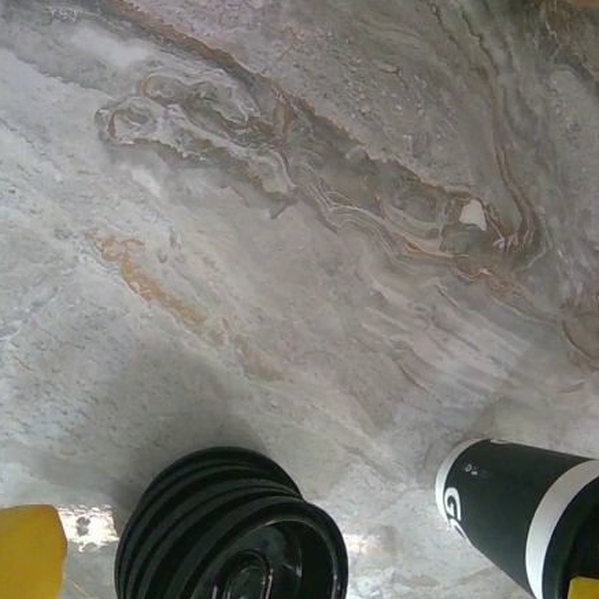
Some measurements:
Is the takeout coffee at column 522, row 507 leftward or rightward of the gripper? right
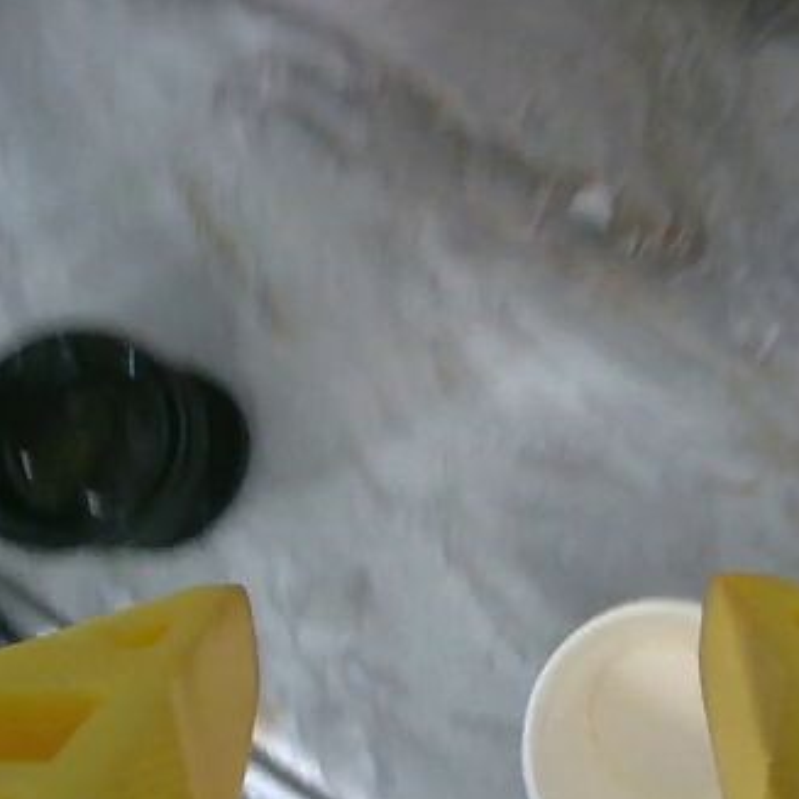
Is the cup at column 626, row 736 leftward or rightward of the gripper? right
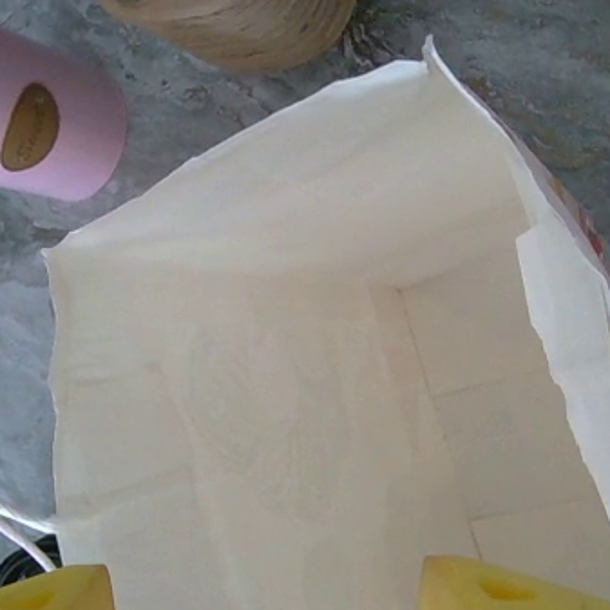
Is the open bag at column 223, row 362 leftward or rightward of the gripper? left
